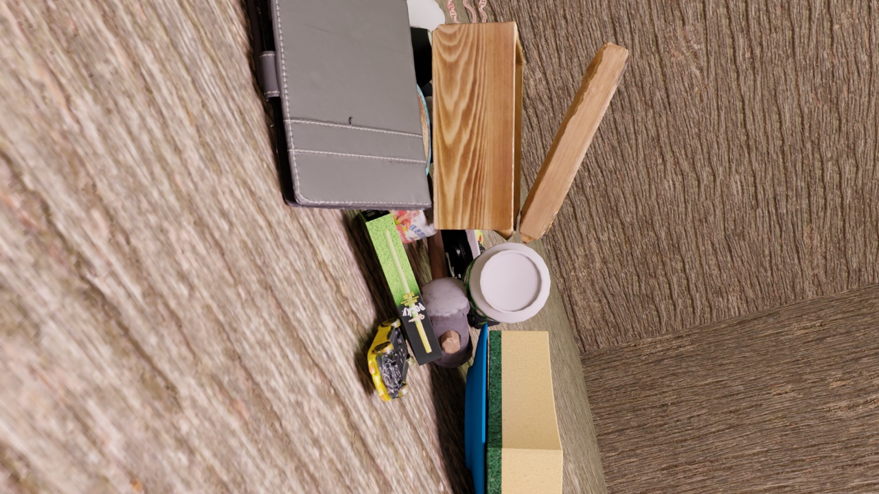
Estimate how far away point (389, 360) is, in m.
0.554
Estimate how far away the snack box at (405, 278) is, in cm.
62.3
